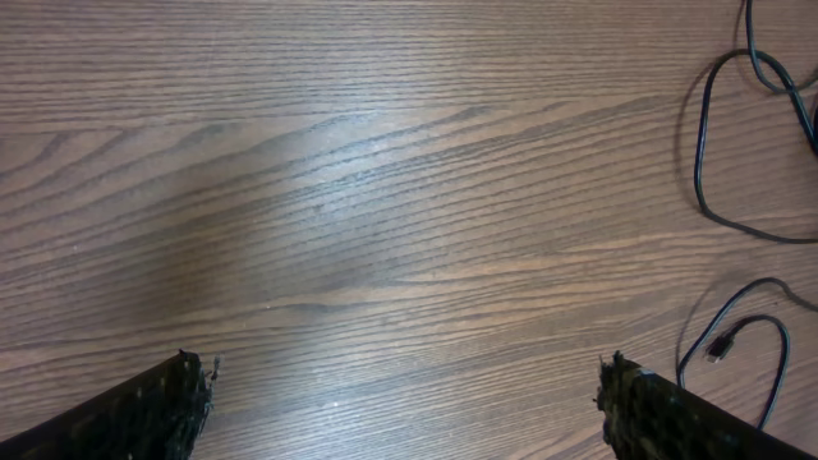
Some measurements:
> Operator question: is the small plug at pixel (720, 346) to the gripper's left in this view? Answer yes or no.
no
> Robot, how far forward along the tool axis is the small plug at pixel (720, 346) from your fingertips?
roughly 24.1 cm
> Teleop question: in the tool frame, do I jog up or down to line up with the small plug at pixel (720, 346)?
down
